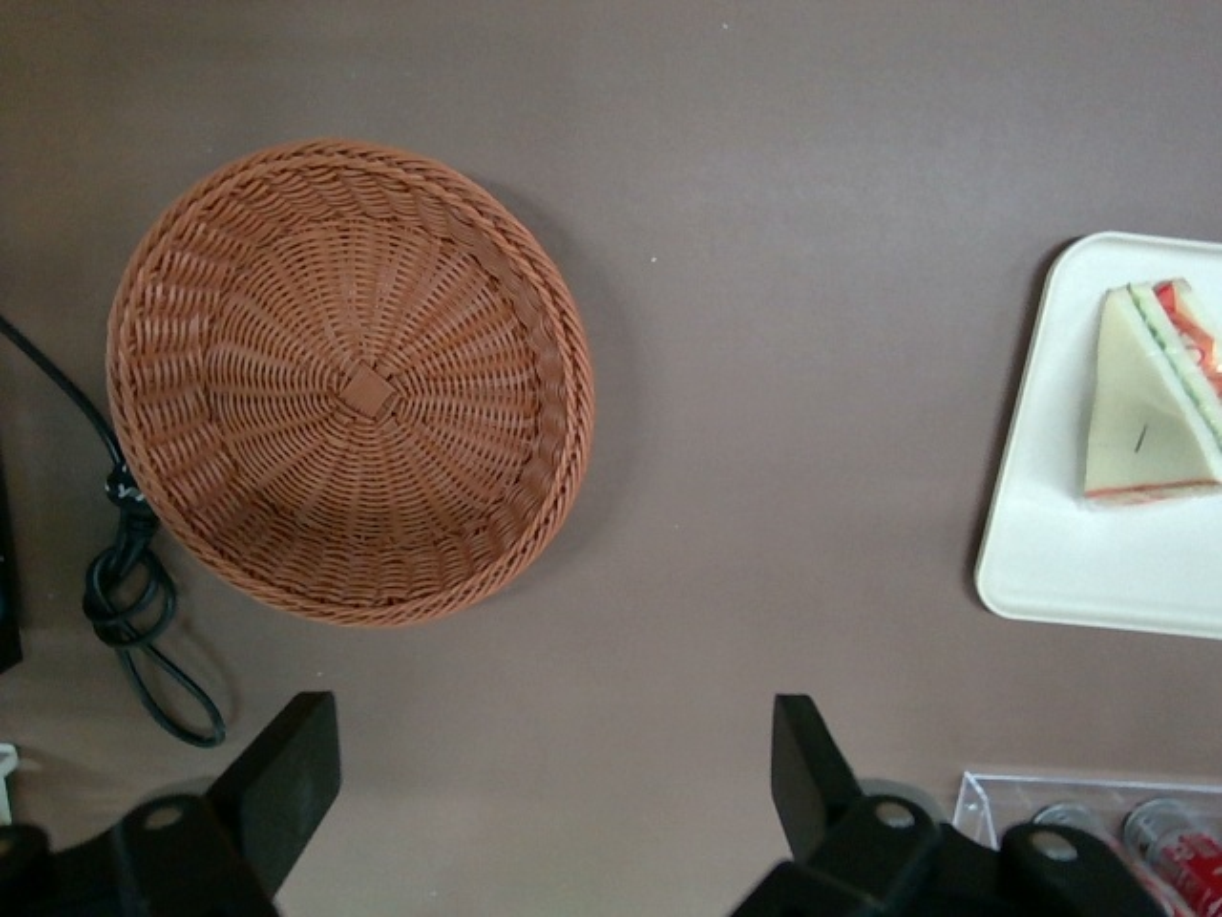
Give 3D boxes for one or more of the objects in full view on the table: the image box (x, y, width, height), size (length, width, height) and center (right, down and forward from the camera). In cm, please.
1. round brown wicker basket: [109, 141, 485, 484]; [28.1, 28.1, 5.8]; [-15.5, -4.2, 47.1] cm

